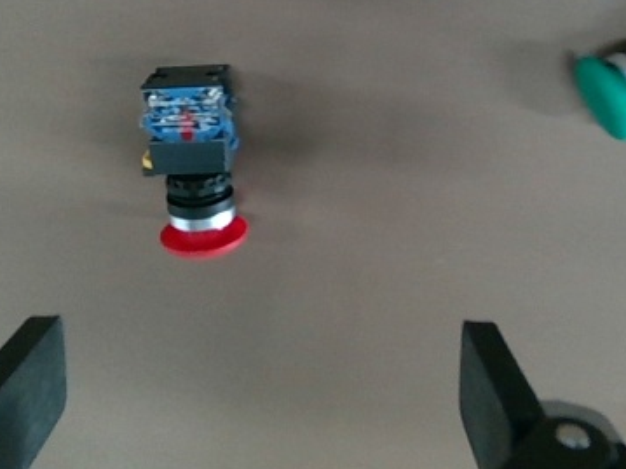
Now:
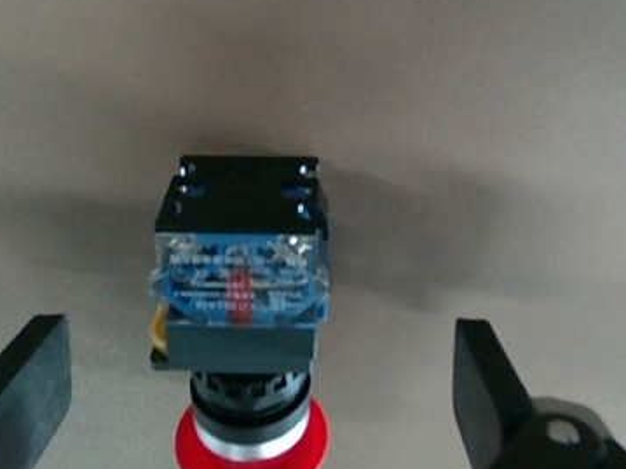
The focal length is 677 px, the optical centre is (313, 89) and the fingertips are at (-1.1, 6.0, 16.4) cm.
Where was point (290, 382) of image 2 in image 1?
[218, 183]
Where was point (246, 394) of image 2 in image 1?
[193, 187]
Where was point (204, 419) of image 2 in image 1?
[173, 208]
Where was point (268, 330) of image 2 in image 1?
[201, 143]
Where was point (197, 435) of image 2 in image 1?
[170, 222]
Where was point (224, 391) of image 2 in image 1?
[182, 186]
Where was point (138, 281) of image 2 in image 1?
[136, 147]
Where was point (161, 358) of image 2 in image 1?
[148, 171]
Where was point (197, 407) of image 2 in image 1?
[169, 203]
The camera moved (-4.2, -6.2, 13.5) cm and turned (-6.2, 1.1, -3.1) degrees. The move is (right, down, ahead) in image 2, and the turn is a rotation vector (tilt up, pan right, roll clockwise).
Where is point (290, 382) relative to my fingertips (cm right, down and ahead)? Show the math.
Match in image 1: (218, 183)
Lens distortion: small
Without the rotation = (218, 183) rotated by (6.2, -1.1, 3.1) degrees = (203, 104)
Disparity in y = 104 - 382 = -278 px
Pixels from centre = 104 - 89 = 15 px
Depth = (focal length * move down - pixels from centre * move ahead) / disparity = (677 * (-6.2) - 15 * 13.5) / (-278) = (-4197.4 - 202.5) / (-278) = -4399.9 / (-278) = 15.8 cm
Right of the camera = (x - centre x) * depth / focal length = (290 - 313) * 15.8 / 677 = -0.5 cm
Down from the camera = (y - centre y) * depth / focal length = (382 - 89) * 15.8 / 677 = 6.8 cm
Offset = (right, down, depth) - fingertips = (-0.5, 6.8, 15.8) - (-1.1, 6.0, 16.4) = (0.6, 0.8, -0.6) cm
Between the fingers? yes
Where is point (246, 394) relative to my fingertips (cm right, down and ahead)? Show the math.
Match in image 1: (193, 187)
Lens distortion: small
Without the rotation = (193, 187) rotated by (6.2, -1.1, 3.1) degrees = (178, 106)
Disparity in y = 106 - 394 = -288 px
Pixels from centre = 106 - 89 = 17 px
Depth = (focal length * move down - pixels from centre * move ahead) / disparity = (677 * (-6.2) - 17 * 13.5) / (-288) = (-4197.4 - 229.5) / (-288) = -4426.9 / (-288) = 15.4 cm
Right of the camera = (x - centre x) * depth / focal length = (246 - 313) * 15.4 / 677 = -1.5 cm
Down from the camera = (y - centre y) * depth / focal length = (394 - 89) * 15.4 / 677 = 6.9 cm
Offset = (right, down, depth) - fingertips = (-1.5, 6.9, 15.4) - (-1.1, 6.0, 16.4) = (-0.4, 0.9, -1.0) cm
Between the fingers? yes
